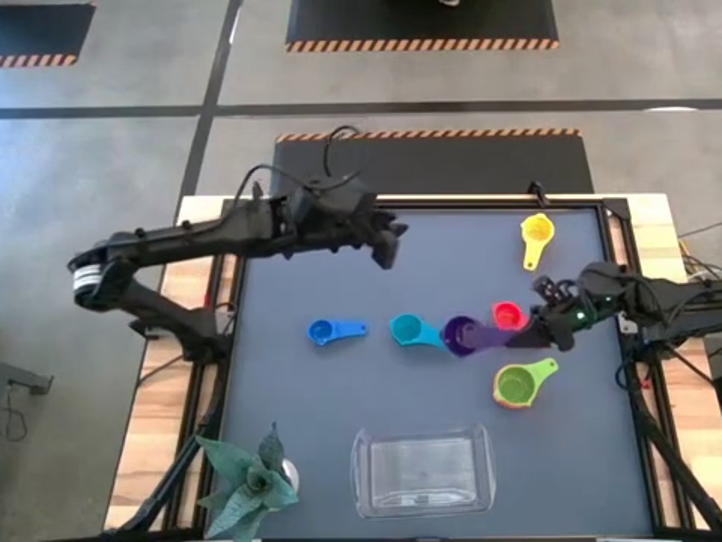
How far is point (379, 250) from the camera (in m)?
0.74
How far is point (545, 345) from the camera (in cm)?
81.0
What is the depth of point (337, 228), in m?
0.74
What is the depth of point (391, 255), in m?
0.74
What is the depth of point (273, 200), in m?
0.70
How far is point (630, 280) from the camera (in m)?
0.73
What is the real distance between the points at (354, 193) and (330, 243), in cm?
8.5
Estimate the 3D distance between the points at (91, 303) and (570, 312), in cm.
73.3
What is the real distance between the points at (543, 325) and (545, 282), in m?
0.07
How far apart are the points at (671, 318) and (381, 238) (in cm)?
49.4
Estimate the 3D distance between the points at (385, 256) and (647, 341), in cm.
53.2
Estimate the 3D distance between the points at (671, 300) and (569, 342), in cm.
18.9
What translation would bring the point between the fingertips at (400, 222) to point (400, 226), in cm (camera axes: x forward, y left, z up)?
-2.9, -0.1, -1.1
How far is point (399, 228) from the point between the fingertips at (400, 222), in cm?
3.3
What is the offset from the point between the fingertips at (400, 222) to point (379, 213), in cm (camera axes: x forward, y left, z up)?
-1.6, 3.6, 1.4
